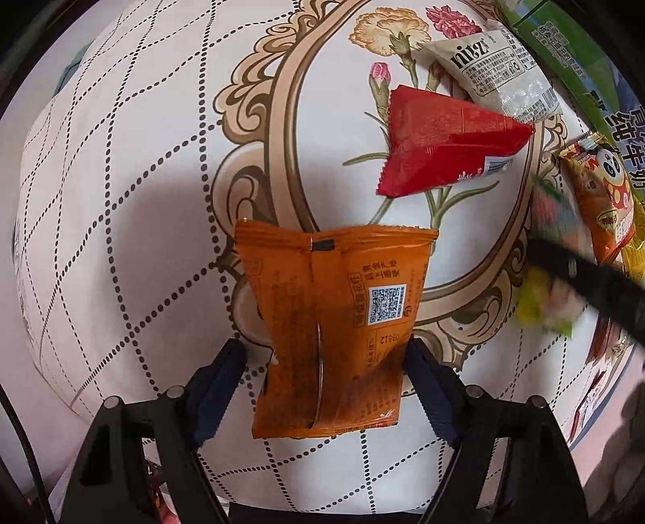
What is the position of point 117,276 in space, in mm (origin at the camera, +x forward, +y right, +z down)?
(87, -96, 1)

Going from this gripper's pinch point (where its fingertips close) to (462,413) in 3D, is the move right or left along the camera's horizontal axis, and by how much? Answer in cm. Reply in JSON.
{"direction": "right", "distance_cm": 4.7}

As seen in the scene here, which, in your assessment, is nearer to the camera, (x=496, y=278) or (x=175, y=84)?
(x=175, y=84)

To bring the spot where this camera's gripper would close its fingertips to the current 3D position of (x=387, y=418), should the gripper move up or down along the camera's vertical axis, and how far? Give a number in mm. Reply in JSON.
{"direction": "down", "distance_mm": 36}

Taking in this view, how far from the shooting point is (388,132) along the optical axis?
0.097 metres

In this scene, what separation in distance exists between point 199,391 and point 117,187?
98 millimetres

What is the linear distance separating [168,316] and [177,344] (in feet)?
0.044

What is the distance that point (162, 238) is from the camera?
89mm

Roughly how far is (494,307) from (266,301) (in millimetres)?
124

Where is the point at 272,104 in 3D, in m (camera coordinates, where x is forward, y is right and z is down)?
(0.090, -0.022, -0.075)

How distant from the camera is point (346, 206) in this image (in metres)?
0.098

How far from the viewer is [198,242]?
0.305ft

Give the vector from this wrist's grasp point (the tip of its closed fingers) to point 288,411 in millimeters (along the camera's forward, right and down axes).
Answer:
(-31, -15, 28)

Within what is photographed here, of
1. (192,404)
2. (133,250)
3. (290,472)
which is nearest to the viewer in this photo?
(192,404)

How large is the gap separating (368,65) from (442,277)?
0.378 feet

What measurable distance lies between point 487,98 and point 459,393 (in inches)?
5.53

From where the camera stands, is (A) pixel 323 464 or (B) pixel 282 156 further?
(A) pixel 323 464

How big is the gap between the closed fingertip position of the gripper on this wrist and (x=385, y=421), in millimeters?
56

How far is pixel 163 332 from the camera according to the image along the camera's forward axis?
9.5cm

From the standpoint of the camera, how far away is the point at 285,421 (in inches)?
3.90

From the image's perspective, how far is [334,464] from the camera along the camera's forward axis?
0.117 meters

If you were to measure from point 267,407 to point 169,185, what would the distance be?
108mm

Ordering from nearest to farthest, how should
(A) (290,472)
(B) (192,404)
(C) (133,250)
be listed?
(B) (192,404)
(C) (133,250)
(A) (290,472)

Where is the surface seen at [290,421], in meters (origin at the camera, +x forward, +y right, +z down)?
(0.099, -0.015, 0.068)

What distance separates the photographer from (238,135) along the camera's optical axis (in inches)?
3.52

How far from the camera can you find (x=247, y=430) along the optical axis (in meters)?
0.109

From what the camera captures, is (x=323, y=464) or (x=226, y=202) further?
(x=323, y=464)
